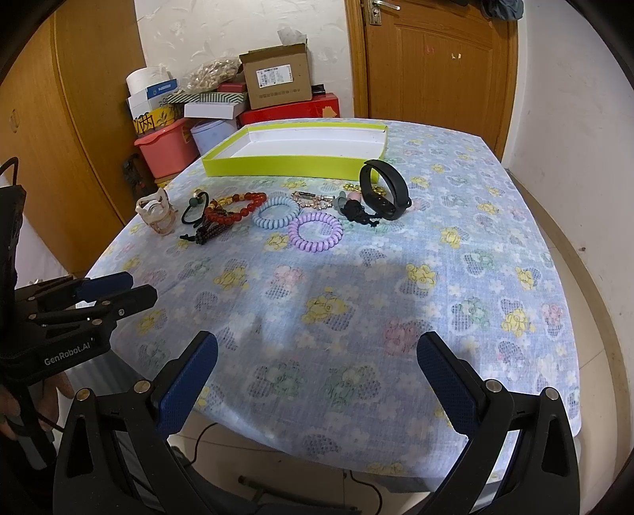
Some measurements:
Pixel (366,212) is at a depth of 0.232 m.
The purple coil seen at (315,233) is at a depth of 0.236 m.
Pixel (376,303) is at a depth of 0.177 m.
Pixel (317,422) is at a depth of 0.124 m.
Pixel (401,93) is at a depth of 0.843 m.
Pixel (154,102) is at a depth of 0.636 m.
